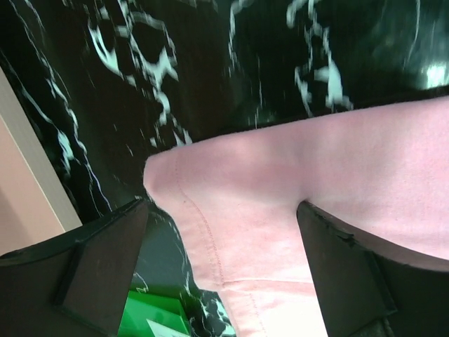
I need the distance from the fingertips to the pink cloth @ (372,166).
~3 inches
